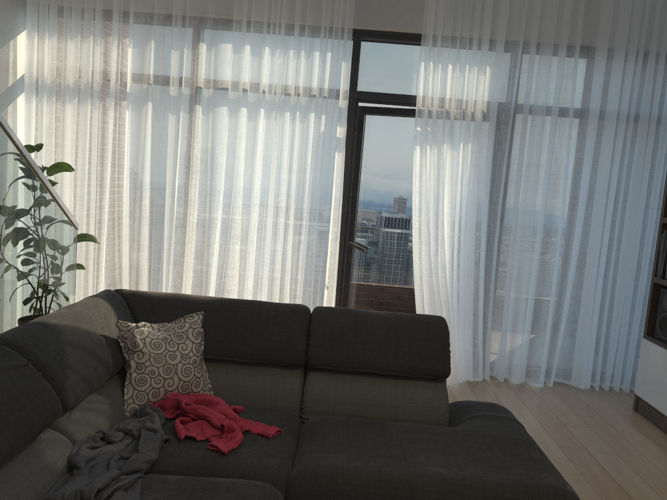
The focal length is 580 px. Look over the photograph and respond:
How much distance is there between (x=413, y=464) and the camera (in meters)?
1.98

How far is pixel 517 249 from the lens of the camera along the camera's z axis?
4221mm

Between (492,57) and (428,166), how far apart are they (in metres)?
0.87

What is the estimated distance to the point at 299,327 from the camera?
263 centimetres

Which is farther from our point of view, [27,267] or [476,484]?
[27,267]

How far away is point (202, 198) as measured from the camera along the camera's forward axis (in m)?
4.14

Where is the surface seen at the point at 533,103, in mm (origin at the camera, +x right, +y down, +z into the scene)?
(1420, -1037, 4096)

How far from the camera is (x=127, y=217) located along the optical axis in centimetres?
419

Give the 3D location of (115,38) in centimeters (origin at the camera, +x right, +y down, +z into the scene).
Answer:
(-152, -148, 402)

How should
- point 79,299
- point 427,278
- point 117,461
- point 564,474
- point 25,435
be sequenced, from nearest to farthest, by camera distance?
1. point 25,435
2. point 117,461
3. point 564,474
4. point 427,278
5. point 79,299

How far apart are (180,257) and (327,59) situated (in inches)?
70.5

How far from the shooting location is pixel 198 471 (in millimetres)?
1887

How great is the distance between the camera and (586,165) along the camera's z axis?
4067 millimetres

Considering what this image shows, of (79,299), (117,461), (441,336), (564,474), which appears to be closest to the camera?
(117,461)

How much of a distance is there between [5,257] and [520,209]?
330 centimetres

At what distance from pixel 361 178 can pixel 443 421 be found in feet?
8.18

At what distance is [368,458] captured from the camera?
2.00 metres

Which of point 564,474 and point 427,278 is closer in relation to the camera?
point 564,474

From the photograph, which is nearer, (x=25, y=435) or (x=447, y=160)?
(x=25, y=435)

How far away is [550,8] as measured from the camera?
3953 millimetres

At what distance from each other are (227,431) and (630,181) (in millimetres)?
3470

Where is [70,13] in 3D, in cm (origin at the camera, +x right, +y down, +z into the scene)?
(-185, -167, 406)

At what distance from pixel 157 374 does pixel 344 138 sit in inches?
91.9
